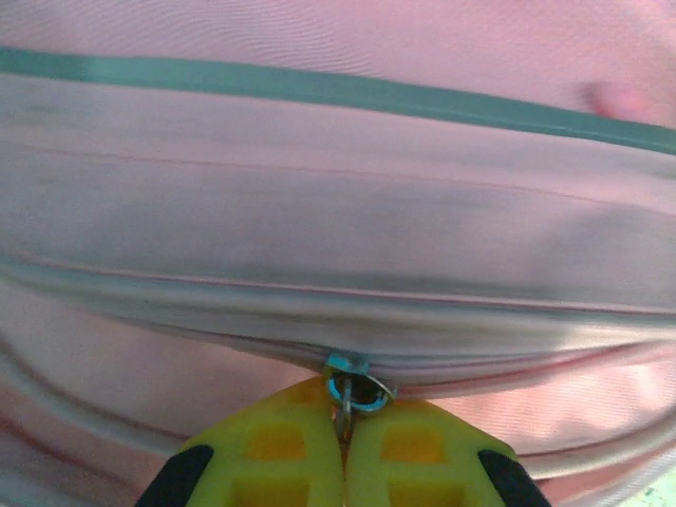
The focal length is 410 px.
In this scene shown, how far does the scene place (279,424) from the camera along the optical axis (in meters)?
0.07

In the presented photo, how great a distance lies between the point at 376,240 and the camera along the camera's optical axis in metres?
0.09

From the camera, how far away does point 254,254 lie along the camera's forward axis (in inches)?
3.21

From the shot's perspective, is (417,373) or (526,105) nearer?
(417,373)

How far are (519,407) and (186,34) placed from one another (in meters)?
0.11

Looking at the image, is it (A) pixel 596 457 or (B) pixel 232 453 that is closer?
(B) pixel 232 453

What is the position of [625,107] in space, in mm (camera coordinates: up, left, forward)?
(40, -80, 112)

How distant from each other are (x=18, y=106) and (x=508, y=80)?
0.391 ft

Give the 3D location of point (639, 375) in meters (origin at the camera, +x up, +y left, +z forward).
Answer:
(-0.029, -0.070, 0.095)

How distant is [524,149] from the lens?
10.2 centimetres

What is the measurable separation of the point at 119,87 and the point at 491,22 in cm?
9.6

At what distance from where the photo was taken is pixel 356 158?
3.63 inches

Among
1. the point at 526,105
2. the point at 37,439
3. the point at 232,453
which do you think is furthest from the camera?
the point at 526,105

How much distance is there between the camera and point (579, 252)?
8.9 centimetres

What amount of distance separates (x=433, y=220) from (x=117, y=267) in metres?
0.06

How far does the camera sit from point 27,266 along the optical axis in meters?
0.08

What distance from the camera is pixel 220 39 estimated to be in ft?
0.31

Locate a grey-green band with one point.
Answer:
(317,90)
